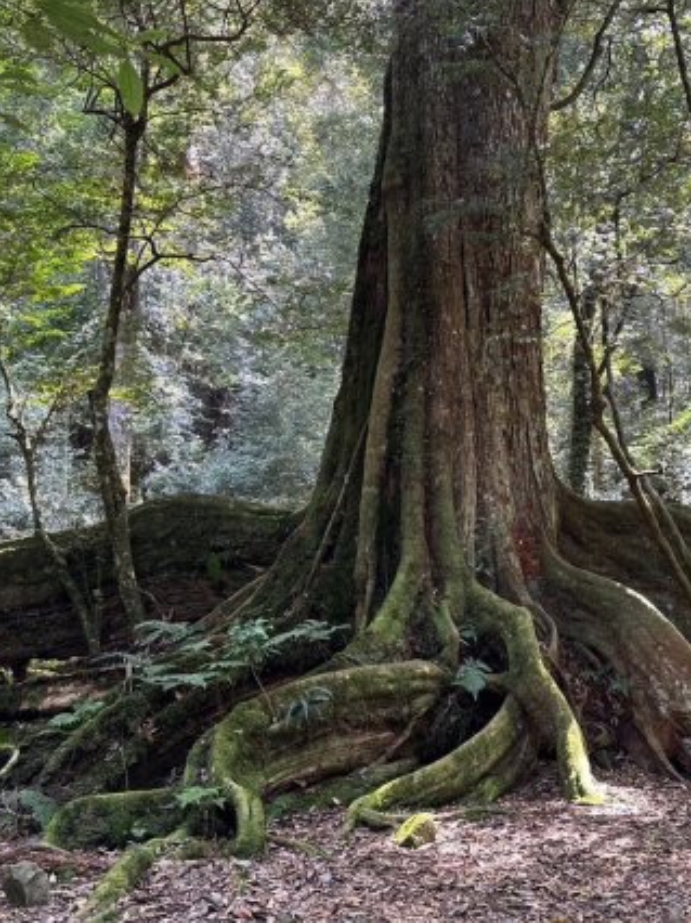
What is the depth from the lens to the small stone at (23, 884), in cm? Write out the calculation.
Edge pixels: (1, 883), (51, 883)
True span across the line of sight ≈ 17.8 cm
Span in pixels = 51 − 1 = 50 px
Focal length ≈ 910 px
Distance = focal length × true span / span in pixels = 910 × 17.8 / 50 = 324.0 cm
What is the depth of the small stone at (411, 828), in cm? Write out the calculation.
Edge pixels: (393, 833), (437, 833)
True span across the line of sight ≈ 19.0 cm
Span in pixels = 437 − 393 = 44 px
Distance = focal length × true span / span in pixels = 910 × 19.0 / 44 = 393.0 cm
